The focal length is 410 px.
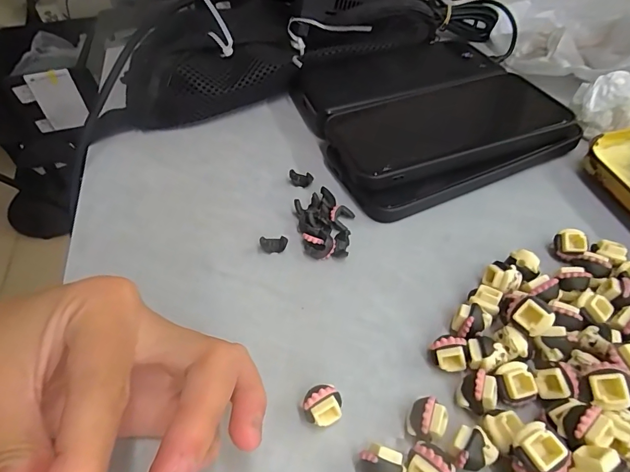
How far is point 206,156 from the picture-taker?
0.308 meters

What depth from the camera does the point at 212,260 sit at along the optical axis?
0.773 feet

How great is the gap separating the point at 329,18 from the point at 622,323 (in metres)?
0.305

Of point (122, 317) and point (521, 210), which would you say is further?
point (521, 210)

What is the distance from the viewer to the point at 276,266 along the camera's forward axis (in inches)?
9.09

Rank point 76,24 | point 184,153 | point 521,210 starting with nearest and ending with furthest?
1. point 521,210
2. point 184,153
3. point 76,24

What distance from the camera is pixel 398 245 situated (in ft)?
0.774

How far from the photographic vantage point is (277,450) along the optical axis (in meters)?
0.165

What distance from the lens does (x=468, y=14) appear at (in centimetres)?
39.7

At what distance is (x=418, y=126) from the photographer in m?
0.332

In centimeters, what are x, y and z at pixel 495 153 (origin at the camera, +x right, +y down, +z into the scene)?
(11.4, -5.2, 25.7)

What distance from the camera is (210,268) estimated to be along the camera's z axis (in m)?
0.231

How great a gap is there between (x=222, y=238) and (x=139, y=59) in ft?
0.697

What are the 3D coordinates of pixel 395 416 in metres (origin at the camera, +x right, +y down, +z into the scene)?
(0.034, 0.076, 0.171)

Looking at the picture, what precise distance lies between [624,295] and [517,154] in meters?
0.110

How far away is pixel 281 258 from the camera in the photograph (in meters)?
0.235

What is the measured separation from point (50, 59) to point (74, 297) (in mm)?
2127

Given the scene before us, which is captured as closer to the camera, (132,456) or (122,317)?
(122,317)

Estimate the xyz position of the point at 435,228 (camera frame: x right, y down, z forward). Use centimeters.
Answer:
(7.2, -0.4, 24.2)

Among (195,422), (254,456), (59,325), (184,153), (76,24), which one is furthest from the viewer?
(76,24)

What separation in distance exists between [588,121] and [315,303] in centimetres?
23.3

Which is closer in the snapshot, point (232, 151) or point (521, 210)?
point (521, 210)

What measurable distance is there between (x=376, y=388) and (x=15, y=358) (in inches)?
5.36
